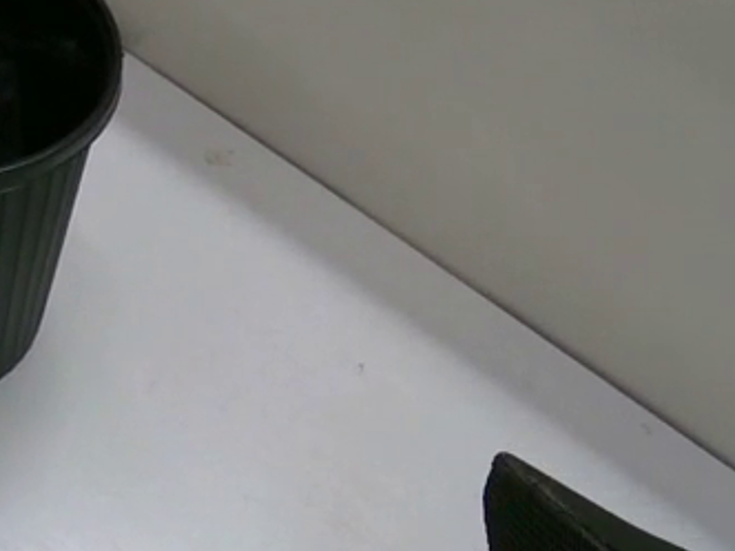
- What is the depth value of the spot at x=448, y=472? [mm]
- approximately 757 mm
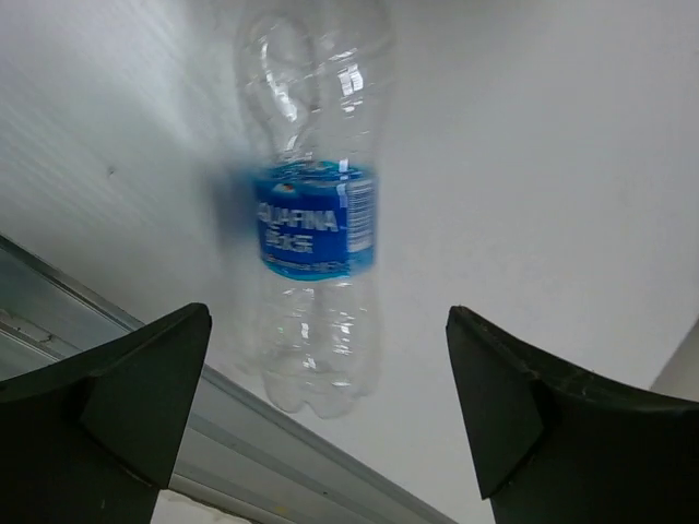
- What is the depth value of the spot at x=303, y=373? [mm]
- approximately 219 mm
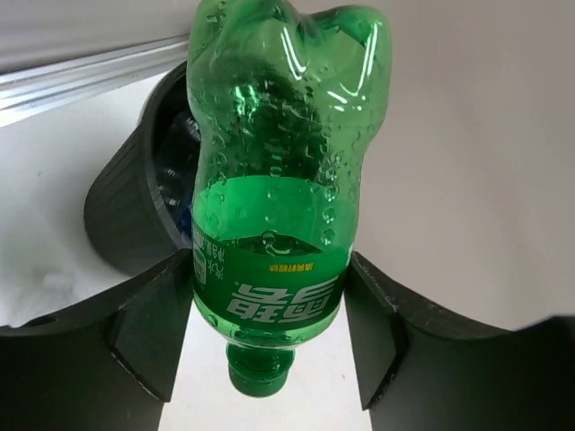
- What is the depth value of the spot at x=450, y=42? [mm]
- approximately 502 mm
